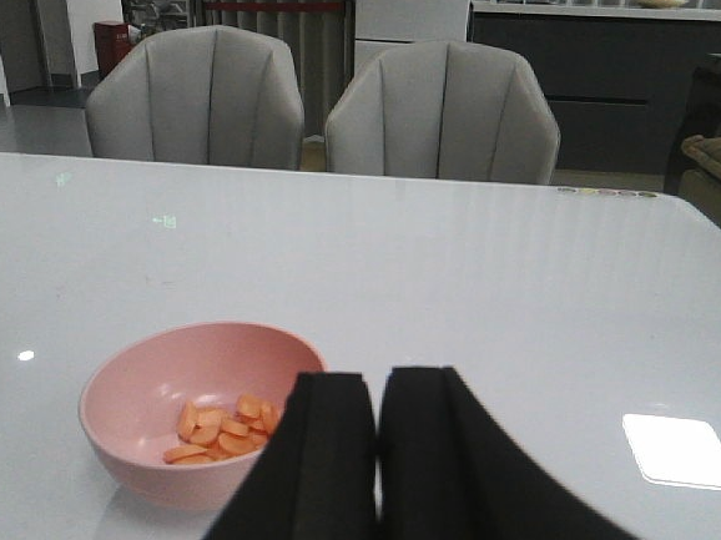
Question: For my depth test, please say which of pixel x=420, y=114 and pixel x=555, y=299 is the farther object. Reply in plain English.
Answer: Pixel x=420, y=114 is further away.

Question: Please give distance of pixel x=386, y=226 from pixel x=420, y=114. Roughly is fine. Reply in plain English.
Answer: That's roughly 66 cm.

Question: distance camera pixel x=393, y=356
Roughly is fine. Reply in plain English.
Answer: Somewhere near 48 cm.

